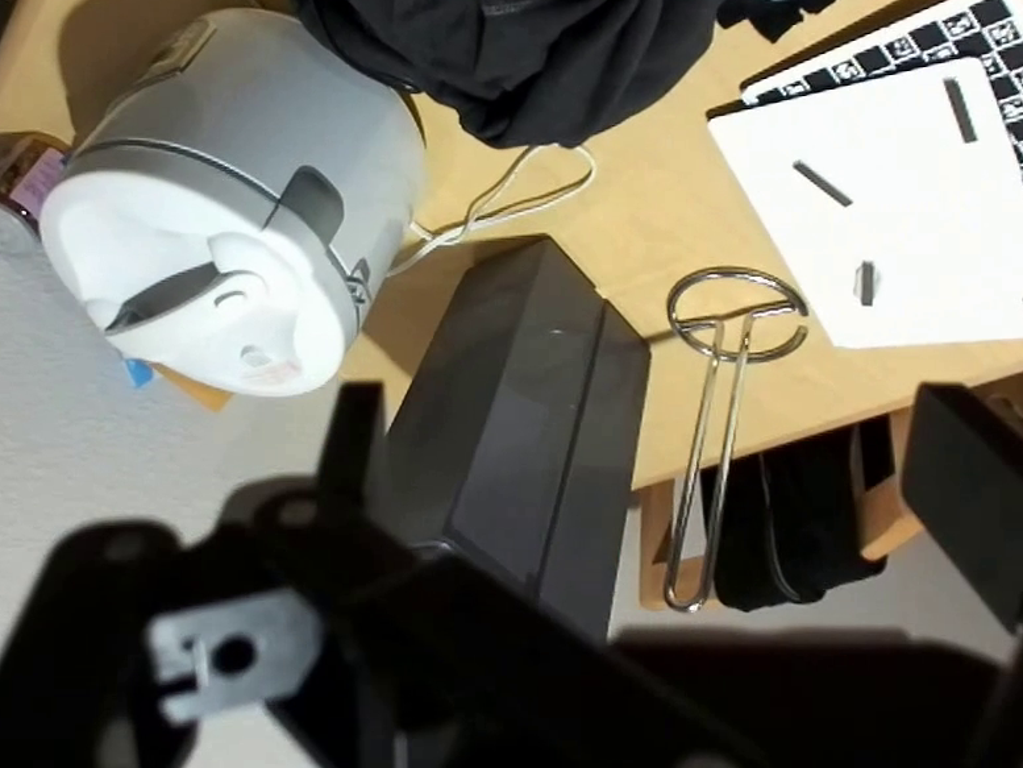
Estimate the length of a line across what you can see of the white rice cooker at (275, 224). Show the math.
Actual size ≈ 24.5 cm
Endpoints: (97, 125), (381, 283)
Size in the image = √((381 − 97)² + (283 − 125)²) = 325 px
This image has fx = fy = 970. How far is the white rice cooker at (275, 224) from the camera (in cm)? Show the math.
Depth = focal length × actual size ÷ size in the image = 970 × 24.5 ÷ 325 = 73.1 cm
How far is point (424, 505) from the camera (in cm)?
77.3
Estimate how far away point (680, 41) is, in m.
0.598
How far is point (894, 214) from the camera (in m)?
0.775
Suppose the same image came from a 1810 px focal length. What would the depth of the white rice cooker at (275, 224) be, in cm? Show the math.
Depth = focal length × actual size ÷ size in the image = 1810 × 24.5 ÷ 325 = 136.4 cm
